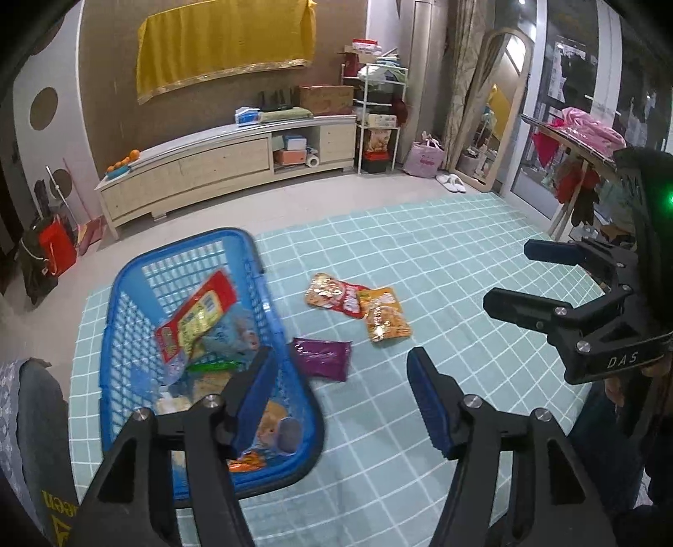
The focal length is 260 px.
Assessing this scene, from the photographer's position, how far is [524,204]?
1536 mm

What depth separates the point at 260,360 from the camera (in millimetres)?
100

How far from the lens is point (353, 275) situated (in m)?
0.404

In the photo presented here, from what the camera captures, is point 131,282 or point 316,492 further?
point 131,282

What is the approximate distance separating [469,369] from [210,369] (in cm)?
32.1

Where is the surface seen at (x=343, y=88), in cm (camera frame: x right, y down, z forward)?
(1.7, -122.0, 129.8)

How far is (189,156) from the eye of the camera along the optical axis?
1.090 meters

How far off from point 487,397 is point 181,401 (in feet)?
1.201

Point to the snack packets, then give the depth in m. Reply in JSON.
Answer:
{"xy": [381, 314], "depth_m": 0.345}

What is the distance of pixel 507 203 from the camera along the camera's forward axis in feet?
2.187

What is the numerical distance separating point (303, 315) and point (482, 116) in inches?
91.81

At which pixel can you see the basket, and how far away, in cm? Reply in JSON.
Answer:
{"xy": [126, 295], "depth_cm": 23.5}

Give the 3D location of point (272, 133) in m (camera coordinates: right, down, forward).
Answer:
(-0.402, -0.872, 1.307)

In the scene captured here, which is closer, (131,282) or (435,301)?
(131,282)

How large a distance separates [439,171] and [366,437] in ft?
6.733

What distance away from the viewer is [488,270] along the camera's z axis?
1.431ft

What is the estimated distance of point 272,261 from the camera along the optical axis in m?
0.415

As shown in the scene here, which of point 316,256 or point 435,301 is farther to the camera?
point 316,256

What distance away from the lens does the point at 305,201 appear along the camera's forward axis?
139.1 cm
